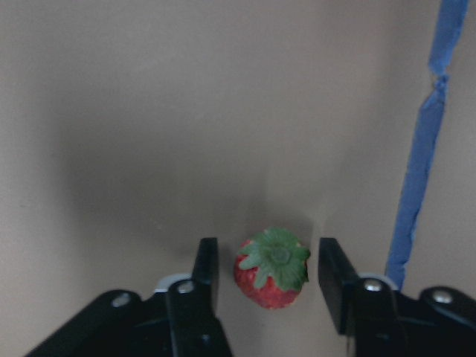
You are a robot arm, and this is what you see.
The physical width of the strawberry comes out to 2.9 centimeters.
